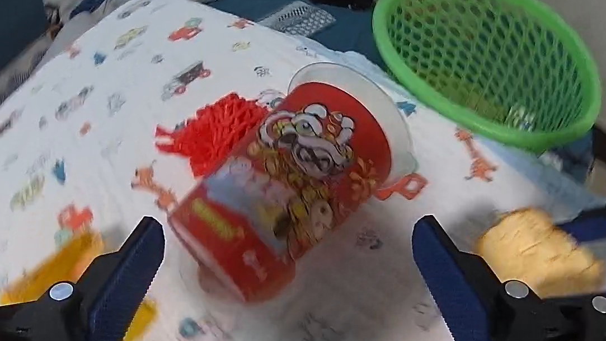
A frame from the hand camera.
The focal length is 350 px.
Question: If you measured straight from the basket seen at [480, 50] to the red printed snack canister seen at [334, 141] with a ruler, what would you get? In m, please. Answer in JSON.
Answer: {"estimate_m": 0.395}

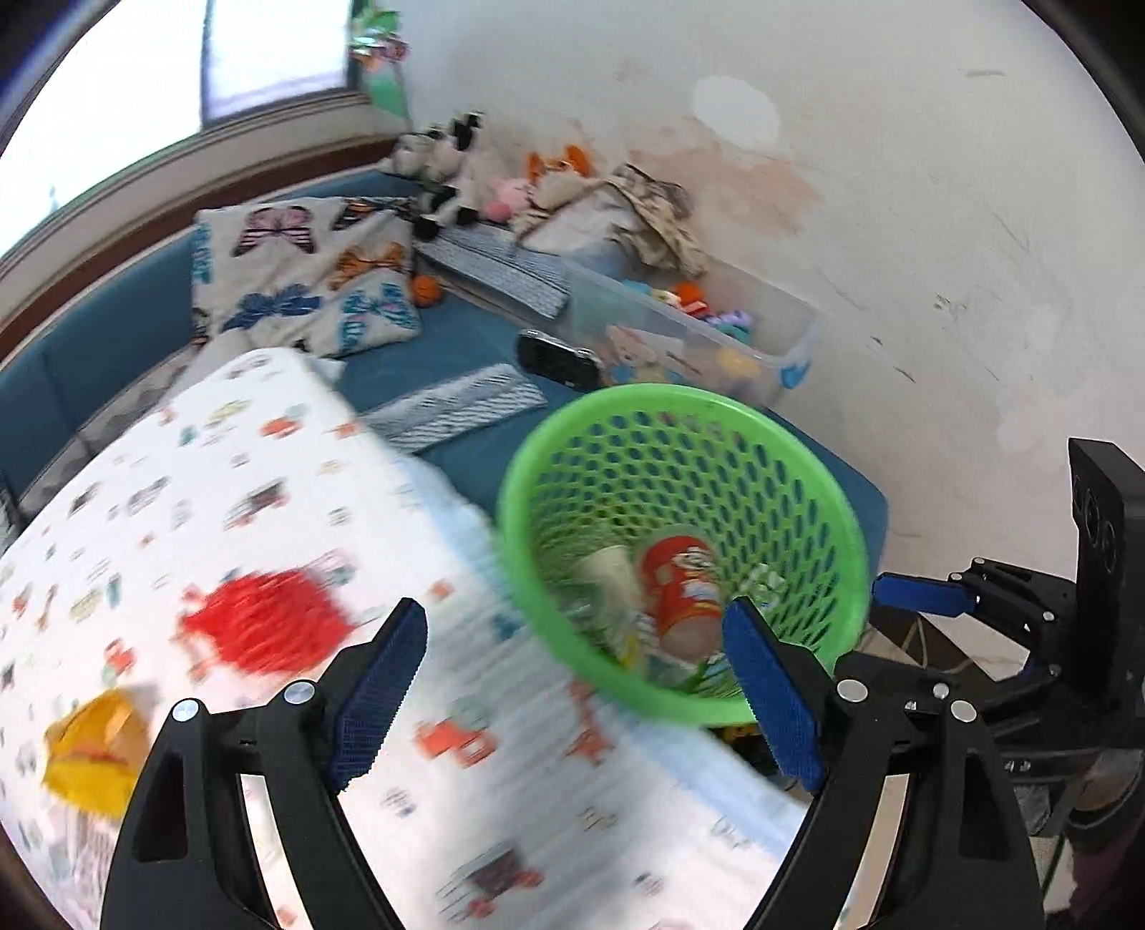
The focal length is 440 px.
Question: If you measured straight from the red printed snack canister seen at [678, 563] to the basket seen at [634, 460] with a ruler, what would you get? In m, please. Answer in JSON.
Answer: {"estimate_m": 0.102}

